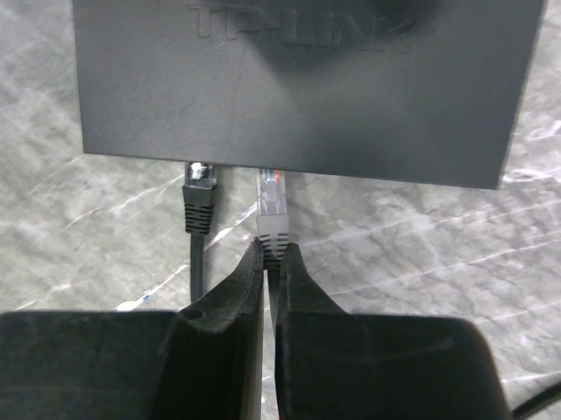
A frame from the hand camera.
1. Is the separation between the surface at (234, 291) and the camera under 0.07 m?
no
2. How far from the camera would you say the surface at (508, 382) is? Answer in meters.
approximately 0.180 m
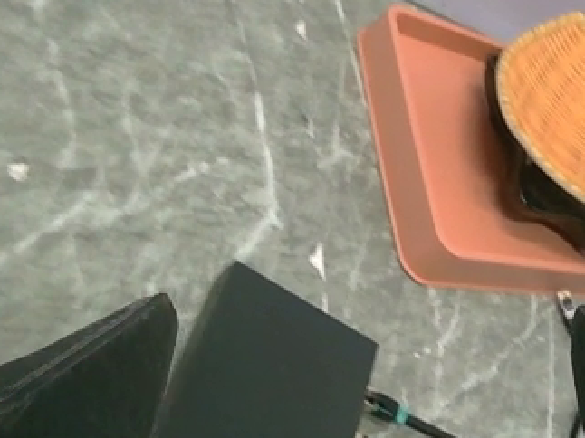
3. Is the separation between the surface at (560, 342) and the camera under 0.4 m?
no
4. How far from the camera would you say the surface at (225, 295) is? Answer in meters.
approximately 0.376 m
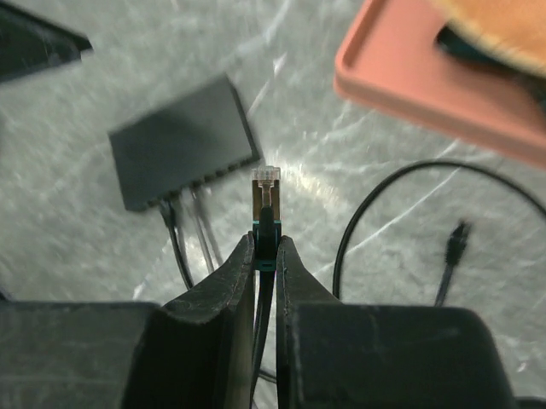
5. Is the separation between the surface at (122, 68) and the camera under 0.2 m?
no
6. How far from the camera would you say the surface at (213, 95) is? Answer in meters.
approximately 0.360 m
